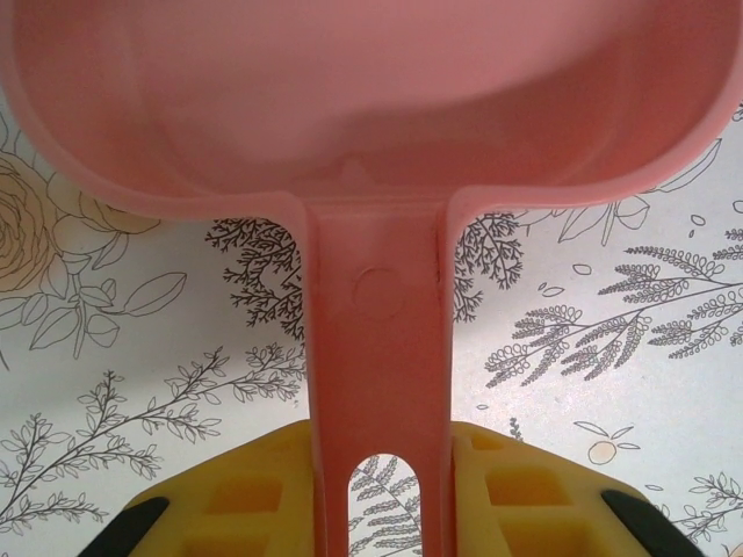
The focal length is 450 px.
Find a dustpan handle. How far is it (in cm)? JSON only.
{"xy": [377, 283], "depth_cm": 7.4}
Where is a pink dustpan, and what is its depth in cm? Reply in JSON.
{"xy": [362, 124], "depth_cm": 11.0}
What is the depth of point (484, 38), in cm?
10.8
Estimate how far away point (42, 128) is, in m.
0.076
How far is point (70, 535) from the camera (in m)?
0.139
